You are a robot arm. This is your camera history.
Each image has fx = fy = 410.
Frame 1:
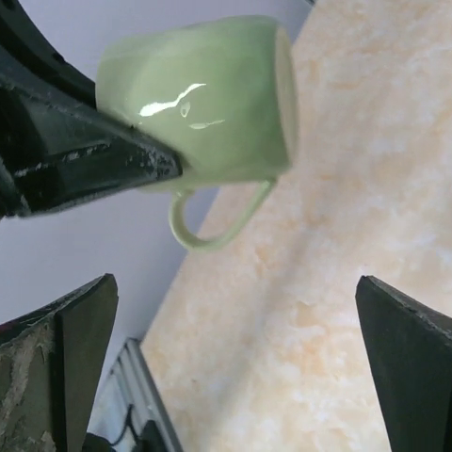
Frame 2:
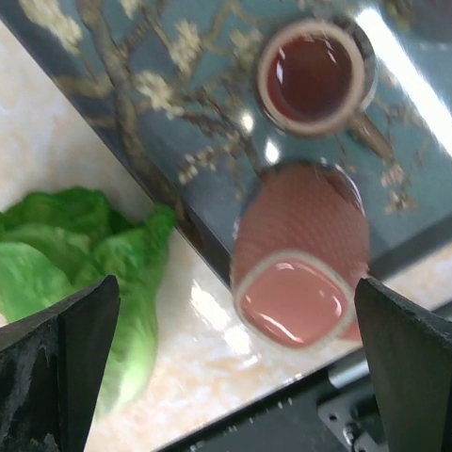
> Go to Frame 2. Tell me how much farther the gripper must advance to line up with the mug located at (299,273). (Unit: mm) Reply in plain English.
Roughly 16 mm ahead of the tips.
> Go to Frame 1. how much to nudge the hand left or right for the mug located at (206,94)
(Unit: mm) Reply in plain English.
Maybe 13 mm to the left.
